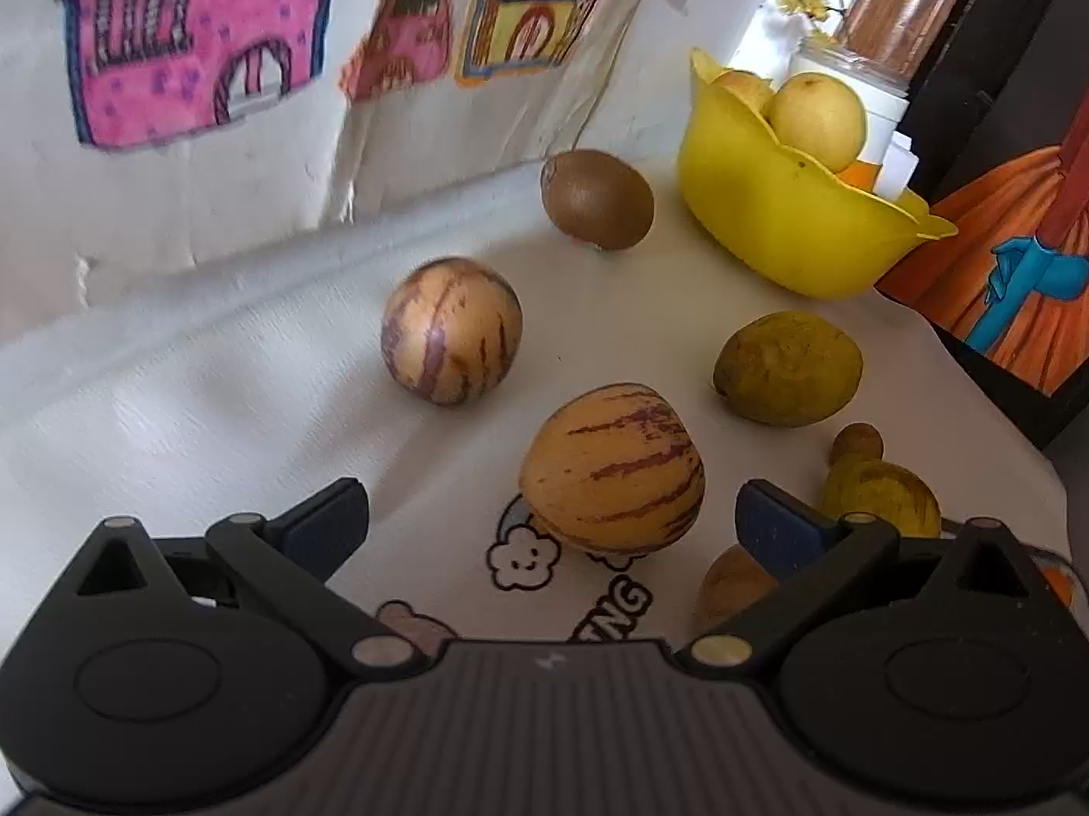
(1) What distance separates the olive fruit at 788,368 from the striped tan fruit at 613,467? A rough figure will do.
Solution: About 12cm.
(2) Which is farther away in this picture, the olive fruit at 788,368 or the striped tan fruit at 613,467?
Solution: The olive fruit.
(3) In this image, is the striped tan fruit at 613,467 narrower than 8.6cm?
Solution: Yes.
